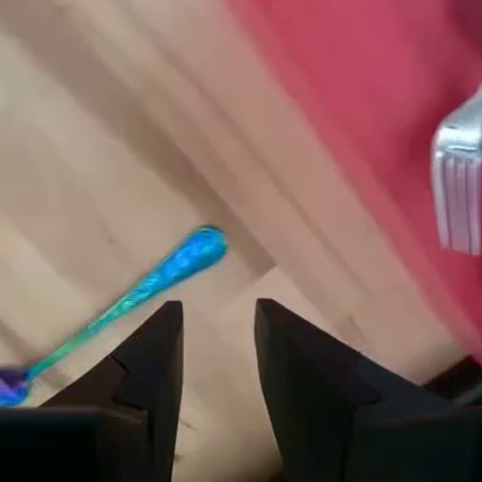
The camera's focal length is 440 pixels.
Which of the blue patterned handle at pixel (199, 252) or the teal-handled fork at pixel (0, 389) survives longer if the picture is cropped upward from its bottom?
The blue patterned handle
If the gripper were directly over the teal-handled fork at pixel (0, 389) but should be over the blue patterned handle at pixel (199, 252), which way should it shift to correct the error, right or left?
Right
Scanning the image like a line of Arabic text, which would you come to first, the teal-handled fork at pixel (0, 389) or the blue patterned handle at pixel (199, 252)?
The blue patterned handle
